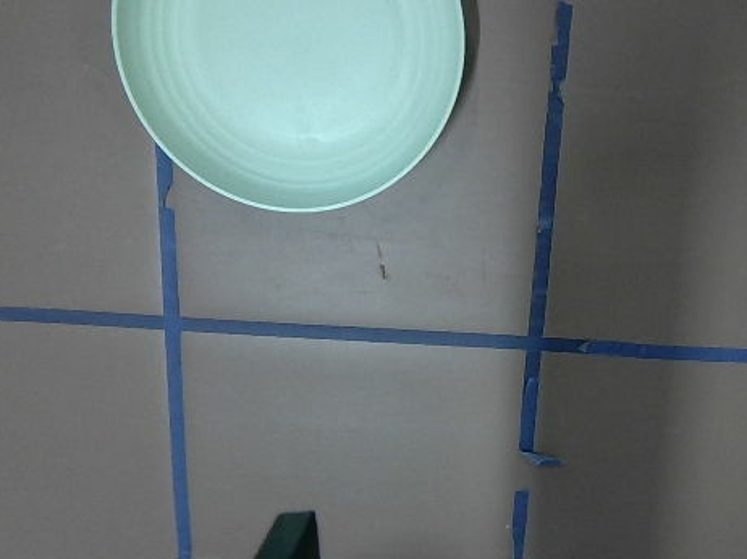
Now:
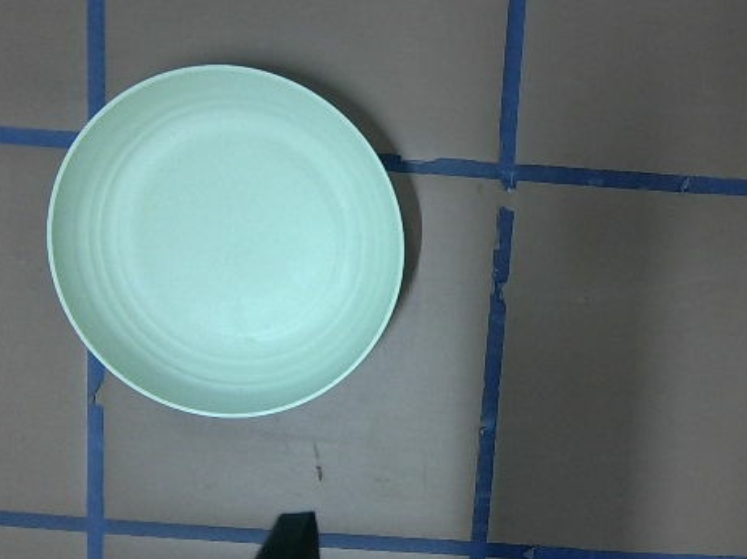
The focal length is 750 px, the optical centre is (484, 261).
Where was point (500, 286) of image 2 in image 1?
[558, 84]
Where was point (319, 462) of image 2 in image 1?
[382, 261]
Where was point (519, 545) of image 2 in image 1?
[574, 339]
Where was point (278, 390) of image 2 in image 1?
[343, 187]
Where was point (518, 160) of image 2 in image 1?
out of view
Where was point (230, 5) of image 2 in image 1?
out of view
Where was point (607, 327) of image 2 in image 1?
[663, 124]
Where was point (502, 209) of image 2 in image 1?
[560, 3]
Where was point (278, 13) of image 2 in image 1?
out of view
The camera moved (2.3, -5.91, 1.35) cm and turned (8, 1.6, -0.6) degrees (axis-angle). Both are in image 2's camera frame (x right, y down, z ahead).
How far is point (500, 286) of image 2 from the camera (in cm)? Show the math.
In image 1: (558, 84)
Lens distortion: small
Corrected for the turn = (558, 84) rotated by (-8, -1.6, 0.6) degrees = (537, 193)
Disparity in y = 193 - 286 = -93 px
Pixels from centre = 193 - 261 = -68 px
Depth = (focal length * move down - pixels from centre * move ahead) / disparity = (750 * (-5.91) - (-68) * 1.35) / (-93) = (-4432.5 - (-91.8)) / (-93) = -4340.7 / (-93) = 46.7 cm
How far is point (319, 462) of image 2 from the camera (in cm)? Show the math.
In image 1: (382, 261)
Lens distortion: small
Corrected for the turn = (382, 261) rotated by (-8, -1.6, 0.6) degrees = (359, 365)
Disparity in y = 365 - 462 = -97 px
Pixels from centre = 365 - 261 = 104 px
Depth = (focal length * move down - pixels from centre * move ahead) / disparity = (750 * (-5.91) - 104 * 1.35) / (-97) = (-4432.5 - 140.4) / (-97) = -4572.9 / (-97) = 47.1 cm
